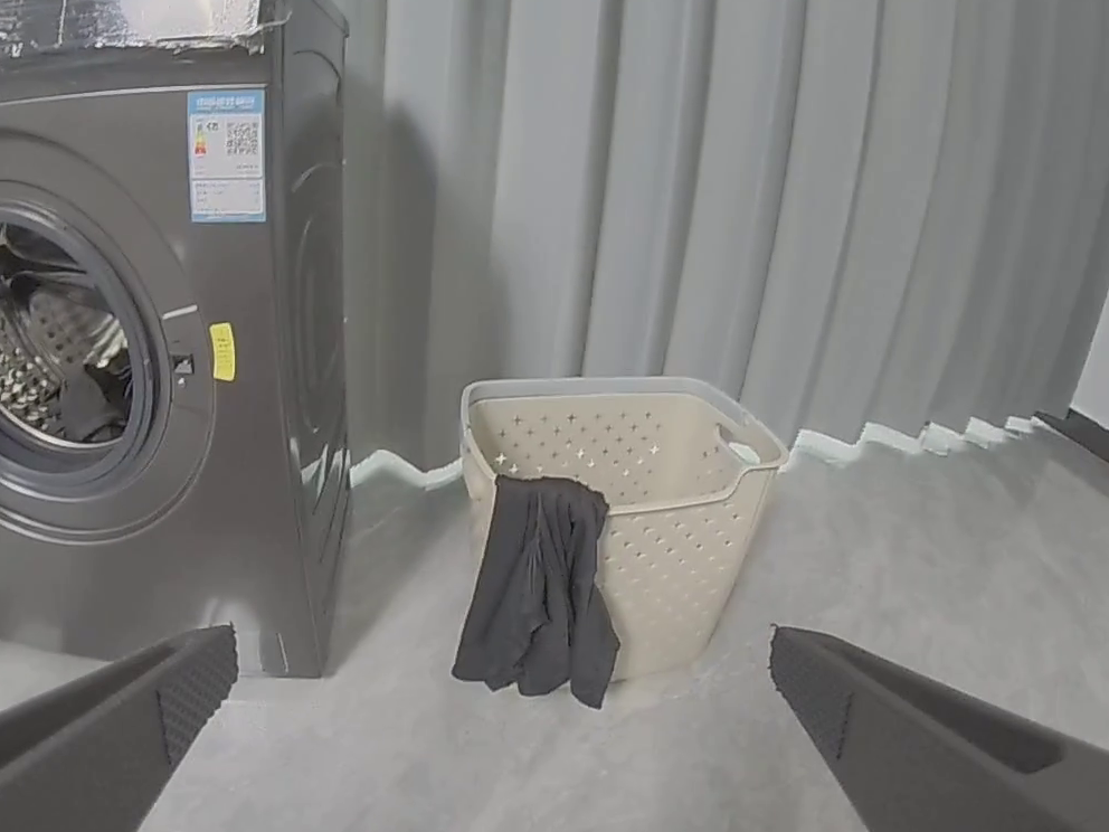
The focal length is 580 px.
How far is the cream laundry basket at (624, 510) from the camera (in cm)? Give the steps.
Actual size ≈ 42.1 cm
Edge pixels: (621, 380), (628, 677)
Size in pixels = √((628 - 621)² + (677 - 380)²) = 297 px
Depth = focal length · actual size / size in pixels = 580 · 42.1 / 297 = 82.2 cm
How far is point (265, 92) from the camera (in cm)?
43.9
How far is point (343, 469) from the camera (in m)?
0.922
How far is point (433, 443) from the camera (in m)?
1.172
